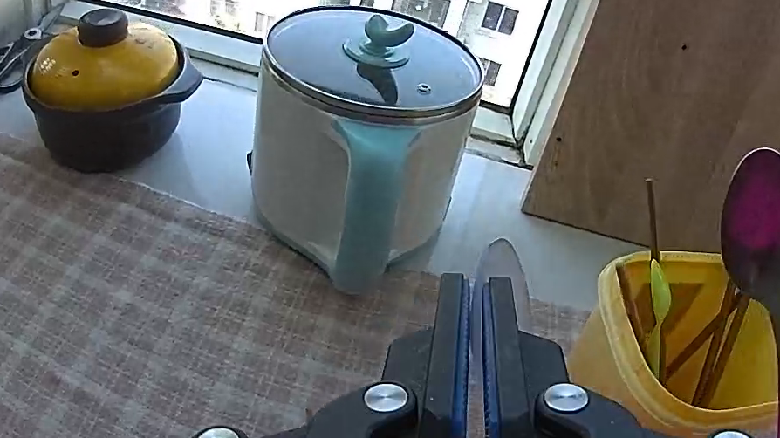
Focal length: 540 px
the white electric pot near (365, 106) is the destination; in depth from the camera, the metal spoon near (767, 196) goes farther
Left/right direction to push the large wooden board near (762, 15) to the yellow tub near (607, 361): left.
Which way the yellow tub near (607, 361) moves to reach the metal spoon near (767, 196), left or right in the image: right.
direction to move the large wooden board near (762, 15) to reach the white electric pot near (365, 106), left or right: left
